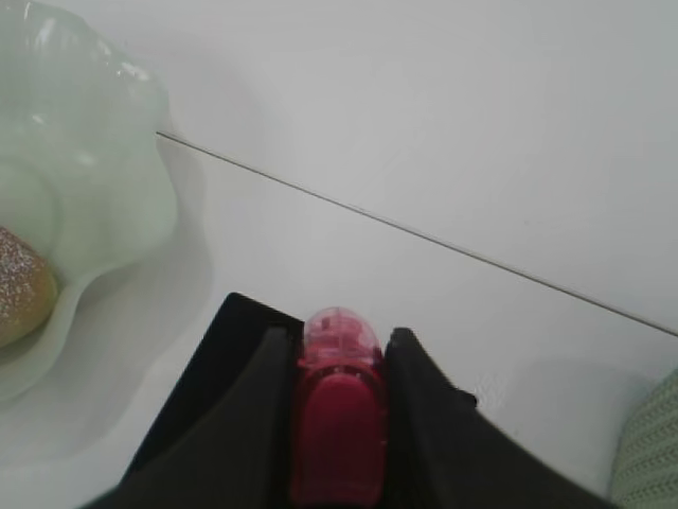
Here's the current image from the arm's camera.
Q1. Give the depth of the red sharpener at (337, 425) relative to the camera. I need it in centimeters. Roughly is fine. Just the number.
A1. 10

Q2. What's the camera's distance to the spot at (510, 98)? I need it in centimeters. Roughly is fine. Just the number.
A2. 34

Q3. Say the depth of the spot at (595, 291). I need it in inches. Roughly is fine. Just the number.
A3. 11

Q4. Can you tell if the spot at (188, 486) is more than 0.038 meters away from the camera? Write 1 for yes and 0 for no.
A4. 1

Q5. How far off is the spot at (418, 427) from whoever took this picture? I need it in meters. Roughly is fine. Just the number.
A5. 0.08

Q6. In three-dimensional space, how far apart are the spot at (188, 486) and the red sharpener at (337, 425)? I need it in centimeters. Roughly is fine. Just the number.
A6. 4

